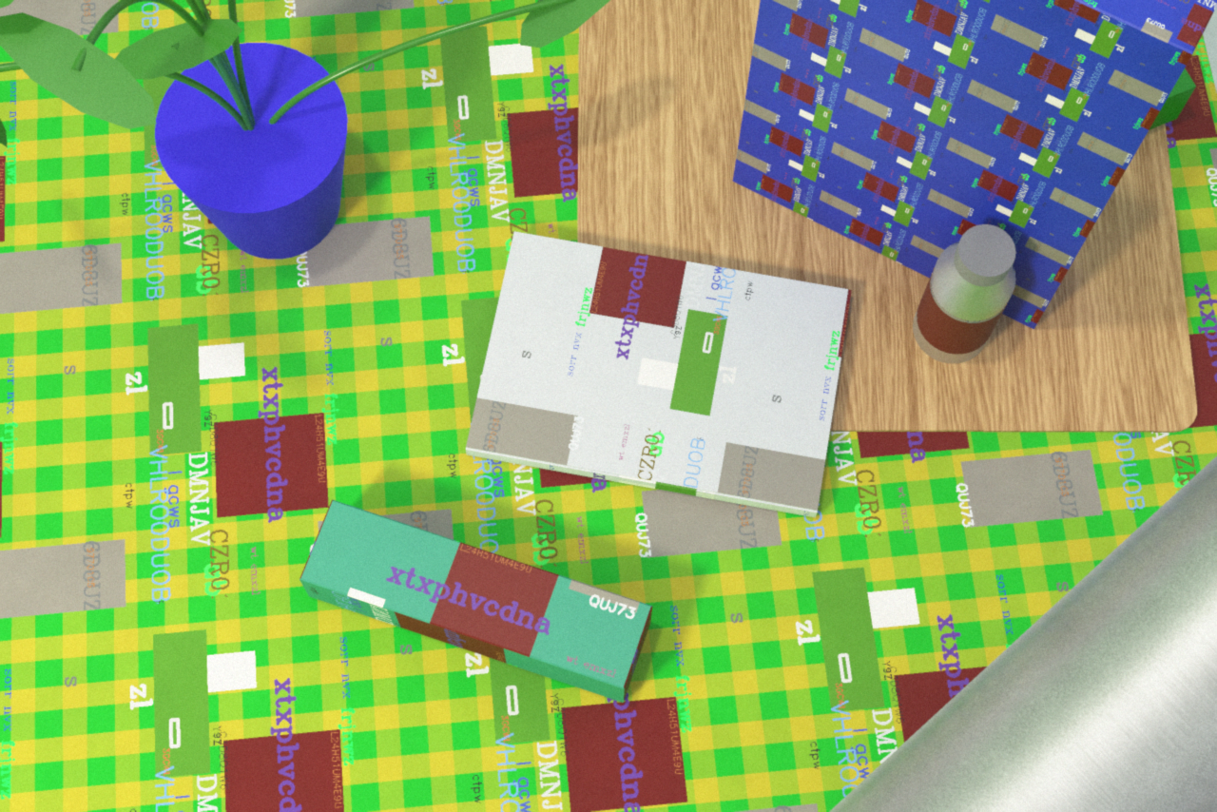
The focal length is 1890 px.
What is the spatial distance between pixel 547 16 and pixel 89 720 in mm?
448

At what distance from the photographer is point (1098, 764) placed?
0.503 metres

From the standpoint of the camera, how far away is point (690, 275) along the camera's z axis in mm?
1092

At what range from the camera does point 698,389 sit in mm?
1068

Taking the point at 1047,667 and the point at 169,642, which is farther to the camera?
the point at 169,642

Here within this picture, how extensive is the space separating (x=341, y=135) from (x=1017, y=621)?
0.454m

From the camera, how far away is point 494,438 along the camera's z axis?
1.057 metres

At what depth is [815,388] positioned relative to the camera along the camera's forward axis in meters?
1.068

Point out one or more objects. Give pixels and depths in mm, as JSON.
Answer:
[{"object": "box", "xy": [477, 600], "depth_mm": 999}]

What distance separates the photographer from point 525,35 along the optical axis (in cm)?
100.7

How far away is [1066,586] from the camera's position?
104.3 centimetres

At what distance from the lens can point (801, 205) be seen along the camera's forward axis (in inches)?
43.53

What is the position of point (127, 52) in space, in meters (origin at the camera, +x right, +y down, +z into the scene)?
(-0.237, -0.174, 0.934)

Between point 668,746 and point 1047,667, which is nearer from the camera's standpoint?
point 1047,667

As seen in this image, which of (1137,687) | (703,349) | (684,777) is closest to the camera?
(1137,687)

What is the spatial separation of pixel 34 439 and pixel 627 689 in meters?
0.363

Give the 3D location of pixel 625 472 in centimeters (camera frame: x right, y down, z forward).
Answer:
(0.9, 3.7, 105.0)

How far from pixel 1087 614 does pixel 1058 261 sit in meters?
0.516
